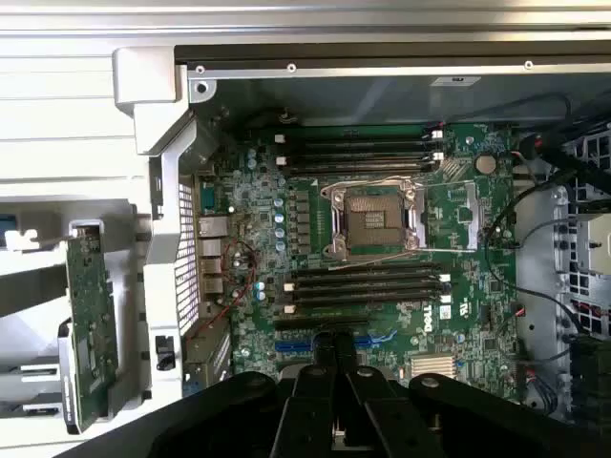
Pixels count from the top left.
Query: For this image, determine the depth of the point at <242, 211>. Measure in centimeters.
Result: 35.4 cm.
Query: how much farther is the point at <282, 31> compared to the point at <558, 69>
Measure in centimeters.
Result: 14.9 cm.
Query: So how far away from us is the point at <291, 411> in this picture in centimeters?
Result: 8.4 cm.
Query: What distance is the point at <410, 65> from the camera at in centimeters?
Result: 20.9 cm.
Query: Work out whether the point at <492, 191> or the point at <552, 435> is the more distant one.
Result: The point at <492, 191>.
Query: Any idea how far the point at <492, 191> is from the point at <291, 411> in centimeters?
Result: 34.9 cm.
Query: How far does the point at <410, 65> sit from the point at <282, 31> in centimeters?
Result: 20.4 cm.
